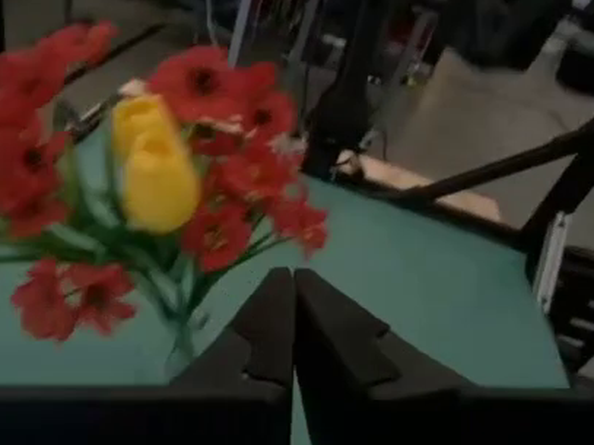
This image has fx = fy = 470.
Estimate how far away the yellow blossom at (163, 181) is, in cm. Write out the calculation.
Actual size ≈ 3.2 cm
Edges: (123, 181), (199, 181)
Size in the image = 199 − 123 = 76 px
Depth = focal length × actual size ÷ size in the image = 470 × 3.2 ÷ 76 = 19.8 cm
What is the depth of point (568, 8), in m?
0.285
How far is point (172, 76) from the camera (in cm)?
19.2
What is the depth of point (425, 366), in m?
0.064
